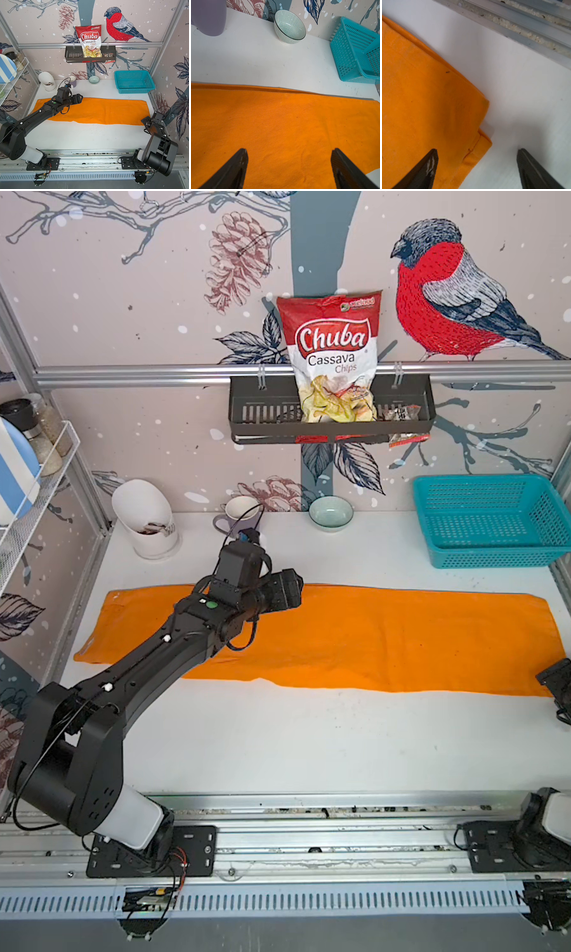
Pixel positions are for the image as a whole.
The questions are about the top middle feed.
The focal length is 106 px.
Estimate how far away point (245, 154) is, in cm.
8.9
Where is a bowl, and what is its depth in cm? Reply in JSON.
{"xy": [290, 27], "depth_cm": 38.0}
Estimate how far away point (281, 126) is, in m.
0.264
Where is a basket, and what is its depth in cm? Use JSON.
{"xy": [362, 57], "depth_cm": 60.4}
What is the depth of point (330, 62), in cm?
46.8
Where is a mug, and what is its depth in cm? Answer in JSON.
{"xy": [206, 16], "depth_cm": 22.0}
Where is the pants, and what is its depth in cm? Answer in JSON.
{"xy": [255, 130], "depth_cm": 23.3}
